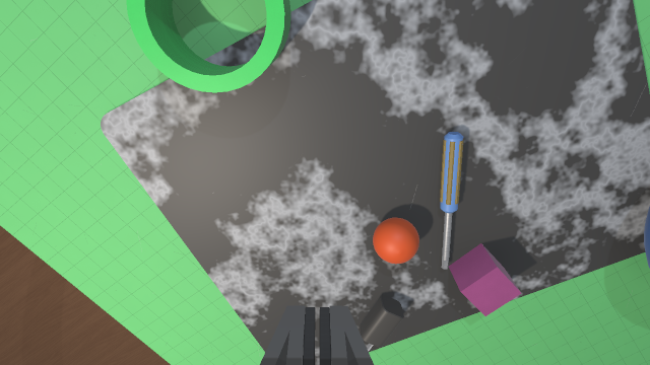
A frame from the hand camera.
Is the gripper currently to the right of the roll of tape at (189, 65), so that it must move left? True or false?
True.

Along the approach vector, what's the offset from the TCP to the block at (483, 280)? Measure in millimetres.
About 202 millimetres along the axis.

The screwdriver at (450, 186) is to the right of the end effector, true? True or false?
True.

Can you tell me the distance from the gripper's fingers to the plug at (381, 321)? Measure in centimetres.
Close to 29.8 centimetres.

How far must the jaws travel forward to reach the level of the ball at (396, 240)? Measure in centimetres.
Roughly 20.4 centimetres ahead of the tips.

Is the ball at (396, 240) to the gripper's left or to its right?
Confirmed: right.

